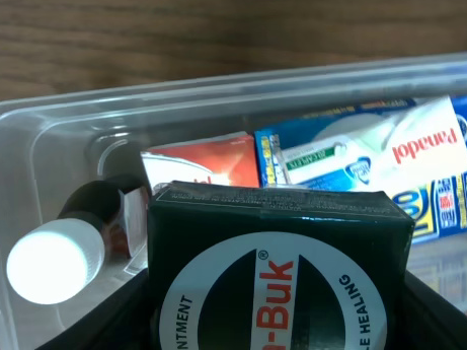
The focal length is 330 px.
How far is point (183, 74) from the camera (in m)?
0.238
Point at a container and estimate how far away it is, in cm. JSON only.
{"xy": [42, 141], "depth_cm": 16.3}
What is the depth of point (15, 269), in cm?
12.0
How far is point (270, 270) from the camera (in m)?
0.074
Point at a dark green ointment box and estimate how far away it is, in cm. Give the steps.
Pixel: (278, 260)
Opposite edges: (149, 265), (404, 272)
Size in the image = sqrt((404 - 149)^2 + (272 - 265)^2) = 255 px
True size ≈ 5.8 cm
Distance = focal length * true size / size in the image = 330 * 5.8 / 255 = 7.5 cm
